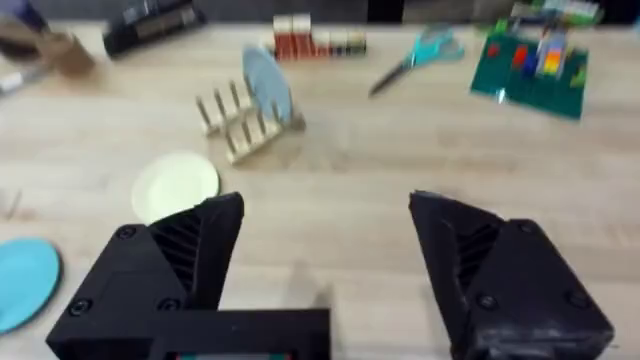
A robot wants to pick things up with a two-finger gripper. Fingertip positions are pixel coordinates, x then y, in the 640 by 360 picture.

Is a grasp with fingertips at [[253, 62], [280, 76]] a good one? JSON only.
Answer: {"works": false, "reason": "too_narrow"}

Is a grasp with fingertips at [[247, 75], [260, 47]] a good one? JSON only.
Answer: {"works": true}

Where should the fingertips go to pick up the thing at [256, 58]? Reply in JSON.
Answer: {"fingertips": [[195, 118], [214, 110]]}

